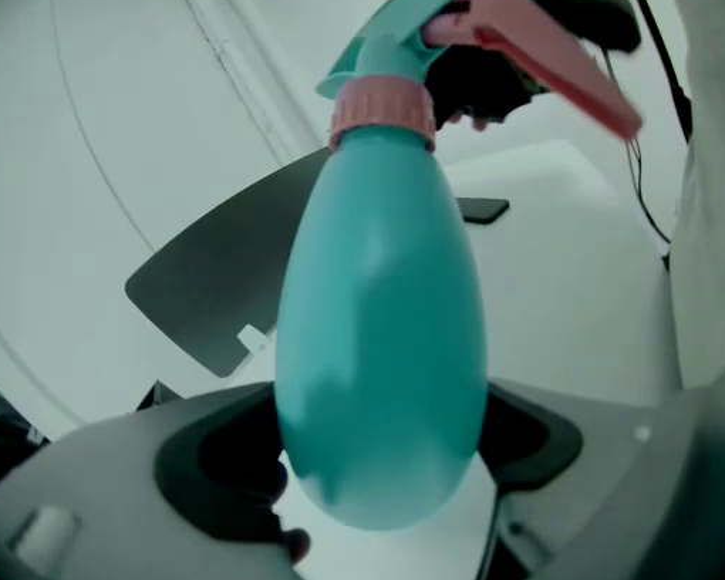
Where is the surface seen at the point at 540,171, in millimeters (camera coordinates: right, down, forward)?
(409, -268, 360)

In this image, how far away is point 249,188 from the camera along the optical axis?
35.1 cm

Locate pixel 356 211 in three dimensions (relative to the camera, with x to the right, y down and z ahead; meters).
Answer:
(-0.002, -0.024, 0.062)

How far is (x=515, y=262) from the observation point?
24.0cm

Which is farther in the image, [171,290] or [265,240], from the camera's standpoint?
[265,240]

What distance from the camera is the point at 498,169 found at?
473mm

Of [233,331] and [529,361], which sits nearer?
[529,361]

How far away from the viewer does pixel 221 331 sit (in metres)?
0.334

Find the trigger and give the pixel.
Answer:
(546, 49)

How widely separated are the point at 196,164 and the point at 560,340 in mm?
818

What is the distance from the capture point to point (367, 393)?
0.183ft

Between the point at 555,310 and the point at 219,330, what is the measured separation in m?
0.468

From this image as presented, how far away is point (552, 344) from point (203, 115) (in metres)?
0.915

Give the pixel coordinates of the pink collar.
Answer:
[383,111]

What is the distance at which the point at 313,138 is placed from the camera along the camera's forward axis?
2.395ft

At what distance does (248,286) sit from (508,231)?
1.488 ft

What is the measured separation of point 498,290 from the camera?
8.88 inches

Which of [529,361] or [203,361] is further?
[203,361]

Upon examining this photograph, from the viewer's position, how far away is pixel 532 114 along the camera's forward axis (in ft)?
1.418
